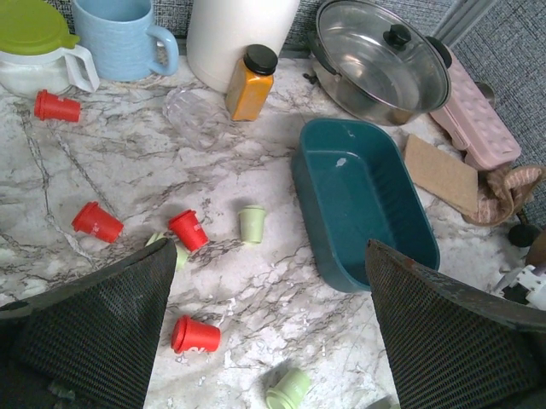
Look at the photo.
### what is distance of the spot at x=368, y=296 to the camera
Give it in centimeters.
44.5

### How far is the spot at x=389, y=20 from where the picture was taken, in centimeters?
63.4

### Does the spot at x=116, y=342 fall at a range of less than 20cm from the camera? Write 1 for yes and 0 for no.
1

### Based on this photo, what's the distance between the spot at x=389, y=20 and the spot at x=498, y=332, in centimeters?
71.2

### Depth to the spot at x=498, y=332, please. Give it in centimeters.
5.9

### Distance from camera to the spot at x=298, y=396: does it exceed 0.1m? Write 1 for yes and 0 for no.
1

